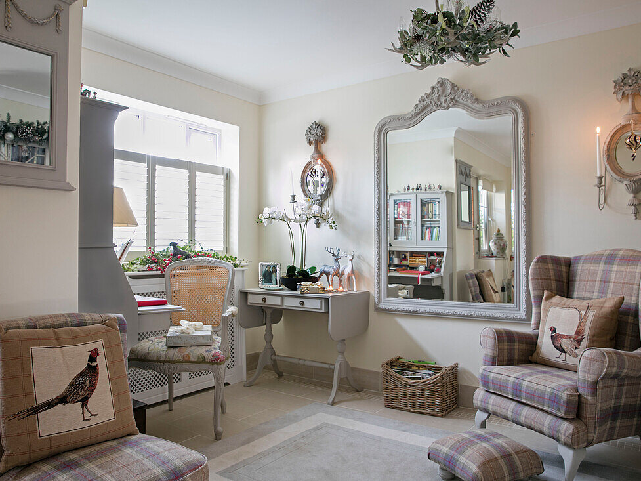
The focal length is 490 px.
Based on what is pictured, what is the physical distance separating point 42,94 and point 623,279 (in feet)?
10.1

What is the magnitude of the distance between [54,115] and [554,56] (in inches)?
119

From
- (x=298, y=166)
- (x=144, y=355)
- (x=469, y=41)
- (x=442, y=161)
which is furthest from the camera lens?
(x=298, y=166)

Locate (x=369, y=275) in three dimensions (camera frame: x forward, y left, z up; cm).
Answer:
(405, -41, -29)

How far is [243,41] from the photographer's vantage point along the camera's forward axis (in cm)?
357

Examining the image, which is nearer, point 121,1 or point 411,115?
point 121,1

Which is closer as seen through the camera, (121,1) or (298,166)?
(121,1)

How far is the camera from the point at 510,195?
11.2ft

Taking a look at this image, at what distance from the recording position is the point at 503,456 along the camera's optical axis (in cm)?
223

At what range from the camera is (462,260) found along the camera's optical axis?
140 inches

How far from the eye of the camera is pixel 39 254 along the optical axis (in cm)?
208

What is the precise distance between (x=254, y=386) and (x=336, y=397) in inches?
29.2

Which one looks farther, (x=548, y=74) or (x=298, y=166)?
(x=298, y=166)

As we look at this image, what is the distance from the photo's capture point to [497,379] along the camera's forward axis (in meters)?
2.61

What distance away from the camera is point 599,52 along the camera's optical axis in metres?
3.11

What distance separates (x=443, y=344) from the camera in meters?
3.65

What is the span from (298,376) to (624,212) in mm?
2865

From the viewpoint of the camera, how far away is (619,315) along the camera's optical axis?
2.72m

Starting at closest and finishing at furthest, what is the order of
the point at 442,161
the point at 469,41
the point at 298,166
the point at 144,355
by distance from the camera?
the point at 469,41, the point at 144,355, the point at 442,161, the point at 298,166

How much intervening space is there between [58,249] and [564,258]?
2.83 m

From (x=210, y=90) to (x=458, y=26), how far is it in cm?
286

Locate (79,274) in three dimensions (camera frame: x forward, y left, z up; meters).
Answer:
(2.48, 1.21, -0.17)

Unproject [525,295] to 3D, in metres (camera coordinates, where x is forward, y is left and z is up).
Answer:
(3.30, -1.38, -0.37)
